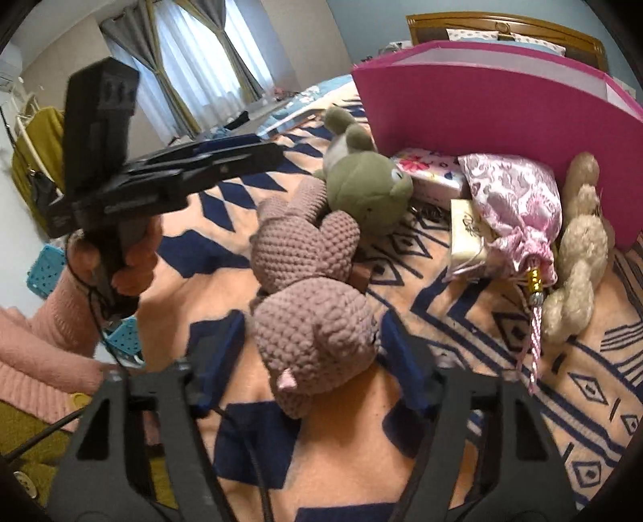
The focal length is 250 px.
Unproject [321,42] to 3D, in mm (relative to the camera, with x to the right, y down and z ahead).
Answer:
(114, -2308, 1991)

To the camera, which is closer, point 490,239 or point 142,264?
point 490,239

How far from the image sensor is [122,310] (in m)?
0.174

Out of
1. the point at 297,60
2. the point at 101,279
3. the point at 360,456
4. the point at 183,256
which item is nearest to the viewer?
the point at 360,456

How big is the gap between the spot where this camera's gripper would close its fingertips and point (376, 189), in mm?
86

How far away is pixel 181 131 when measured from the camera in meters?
1.930

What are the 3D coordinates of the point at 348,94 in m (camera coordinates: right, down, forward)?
(0.092, -0.389, 0.516)

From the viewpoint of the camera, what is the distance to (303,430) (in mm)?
107

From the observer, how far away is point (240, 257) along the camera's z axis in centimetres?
22.5

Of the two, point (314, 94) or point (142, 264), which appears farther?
point (314, 94)

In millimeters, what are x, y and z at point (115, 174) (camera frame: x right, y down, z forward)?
(-136, -53, 125)

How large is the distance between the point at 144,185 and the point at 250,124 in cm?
223.5

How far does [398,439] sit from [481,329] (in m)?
0.074

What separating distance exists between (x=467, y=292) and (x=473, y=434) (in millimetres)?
84

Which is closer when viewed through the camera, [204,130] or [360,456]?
[360,456]

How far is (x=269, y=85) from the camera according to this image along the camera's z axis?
7.538 ft

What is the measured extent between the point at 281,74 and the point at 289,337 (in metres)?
2.869

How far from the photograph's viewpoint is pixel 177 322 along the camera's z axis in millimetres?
194

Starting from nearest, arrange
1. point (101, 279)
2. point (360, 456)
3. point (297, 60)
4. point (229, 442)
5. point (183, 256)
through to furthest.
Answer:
point (360, 456) < point (229, 442) < point (101, 279) < point (183, 256) < point (297, 60)

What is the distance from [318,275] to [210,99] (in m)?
2.664

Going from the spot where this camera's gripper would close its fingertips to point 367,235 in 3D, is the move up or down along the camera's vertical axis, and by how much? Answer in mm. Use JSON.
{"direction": "up", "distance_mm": 49}

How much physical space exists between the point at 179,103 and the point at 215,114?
445 mm

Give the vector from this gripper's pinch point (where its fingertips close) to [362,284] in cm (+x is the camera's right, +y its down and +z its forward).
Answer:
(3.0, -1.6, 1.9)

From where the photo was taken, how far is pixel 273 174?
0.321 m

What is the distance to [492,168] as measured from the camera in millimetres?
111

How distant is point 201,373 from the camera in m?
0.068

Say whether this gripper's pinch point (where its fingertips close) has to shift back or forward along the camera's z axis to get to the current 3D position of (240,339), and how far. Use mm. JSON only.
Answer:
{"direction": "back", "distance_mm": 31}
